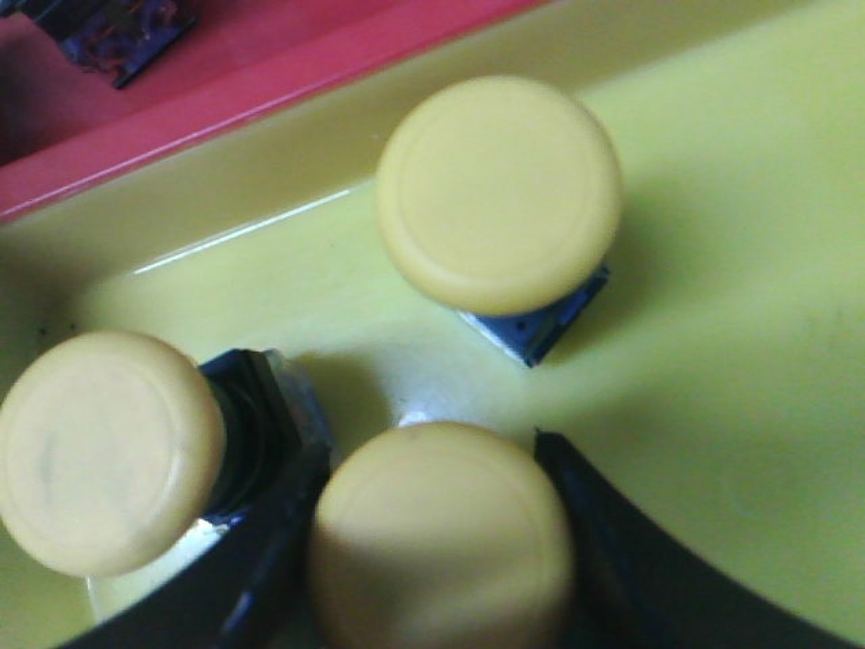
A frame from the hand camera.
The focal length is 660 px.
Question: Which side, left or right, should the arm veer to deliberately nudge the yellow tray seen at (707,381)?
Answer: right

Question: Looking at a transparency of this image from its reverse side, is the yellow button seen at (112,438) to the right or left?
Answer: right

Question: With the camera's leftward direction counted as positive, is the sideways correction the gripper needs to line up with the yellow button seen at (112,438) positive or negative?
Answer: positive

